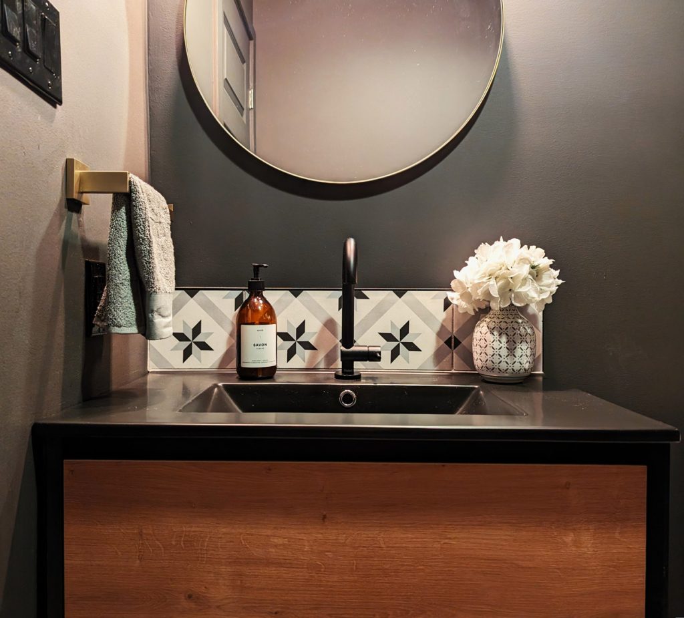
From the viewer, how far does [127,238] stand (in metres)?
0.84

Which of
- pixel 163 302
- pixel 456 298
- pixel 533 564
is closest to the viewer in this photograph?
pixel 533 564

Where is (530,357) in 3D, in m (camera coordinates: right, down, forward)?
(0.41, 0.11, 1.06)

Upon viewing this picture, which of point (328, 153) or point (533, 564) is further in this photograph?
point (328, 153)

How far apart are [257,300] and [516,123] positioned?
2.47ft

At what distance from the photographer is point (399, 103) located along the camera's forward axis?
117 centimetres

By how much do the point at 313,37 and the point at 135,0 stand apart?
0.41m

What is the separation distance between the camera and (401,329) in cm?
118

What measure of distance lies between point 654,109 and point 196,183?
1.12 meters

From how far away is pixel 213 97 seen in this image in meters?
1.18

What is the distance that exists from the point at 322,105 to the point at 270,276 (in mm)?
428

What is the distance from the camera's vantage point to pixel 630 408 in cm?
118

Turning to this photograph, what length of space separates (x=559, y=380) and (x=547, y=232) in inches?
14.2

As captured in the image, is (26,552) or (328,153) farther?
(328,153)

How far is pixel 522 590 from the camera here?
670 mm

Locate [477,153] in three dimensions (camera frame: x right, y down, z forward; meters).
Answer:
(0.33, -0.38, 1.19)

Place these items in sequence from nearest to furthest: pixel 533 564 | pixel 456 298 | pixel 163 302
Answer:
pixel 533 564
pixel 163 302
pixel 456 298

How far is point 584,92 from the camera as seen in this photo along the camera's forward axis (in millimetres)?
1180

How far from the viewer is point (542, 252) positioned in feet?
3.43

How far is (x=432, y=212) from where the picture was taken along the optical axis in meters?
1.19

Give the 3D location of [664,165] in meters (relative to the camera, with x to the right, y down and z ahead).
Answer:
(0.78, -0.35, 1.18)

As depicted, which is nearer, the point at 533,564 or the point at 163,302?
the point at 533,564

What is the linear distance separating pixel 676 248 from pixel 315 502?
106 cm
